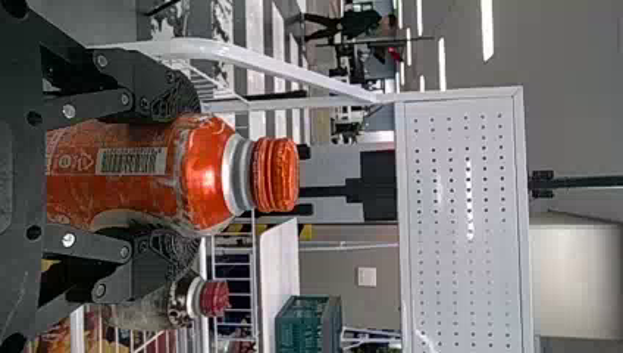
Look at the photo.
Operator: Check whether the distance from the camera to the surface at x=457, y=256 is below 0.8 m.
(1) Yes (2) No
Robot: 1
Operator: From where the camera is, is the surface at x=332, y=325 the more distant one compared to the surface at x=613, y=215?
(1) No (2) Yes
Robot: 1
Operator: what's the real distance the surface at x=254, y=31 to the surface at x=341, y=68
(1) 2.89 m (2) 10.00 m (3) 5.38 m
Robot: 3
